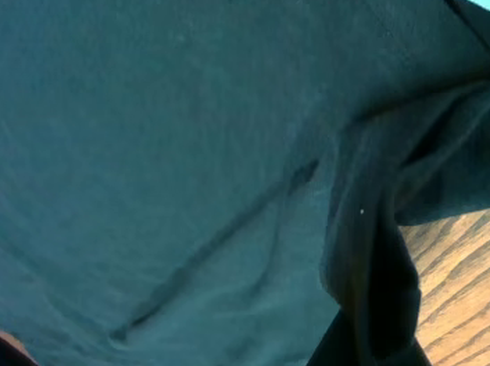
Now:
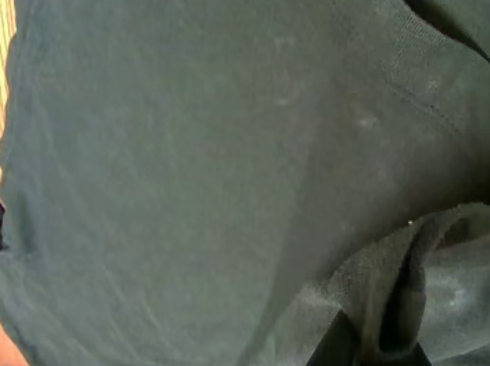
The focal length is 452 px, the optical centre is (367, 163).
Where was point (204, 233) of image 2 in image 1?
[23, 57]
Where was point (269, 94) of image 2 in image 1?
out of view
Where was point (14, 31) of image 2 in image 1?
out of view
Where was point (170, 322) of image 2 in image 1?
[12, 179]
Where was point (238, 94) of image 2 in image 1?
out of view
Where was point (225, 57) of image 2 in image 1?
out of view
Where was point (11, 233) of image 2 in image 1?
out of view
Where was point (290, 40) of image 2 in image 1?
out of view
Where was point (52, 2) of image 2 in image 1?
out of view
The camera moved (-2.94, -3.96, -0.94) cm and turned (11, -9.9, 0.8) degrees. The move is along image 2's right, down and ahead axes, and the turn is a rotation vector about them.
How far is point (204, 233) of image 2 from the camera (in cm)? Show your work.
Match in image 1: (23, 57)
Lens distortion: too large to triangulate
Depth ≈ 22.6 cm
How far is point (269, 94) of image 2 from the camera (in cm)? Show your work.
Match in image 1: out of view, so can't triangulate
Depth ≈ 16.5 cm
